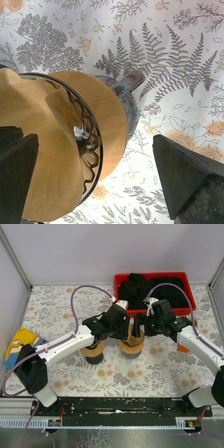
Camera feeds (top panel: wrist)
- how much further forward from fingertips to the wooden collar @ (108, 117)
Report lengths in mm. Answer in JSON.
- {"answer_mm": 37}
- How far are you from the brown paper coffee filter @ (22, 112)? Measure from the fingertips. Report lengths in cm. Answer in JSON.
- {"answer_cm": 5.5}
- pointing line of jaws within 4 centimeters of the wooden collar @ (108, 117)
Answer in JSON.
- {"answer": true}
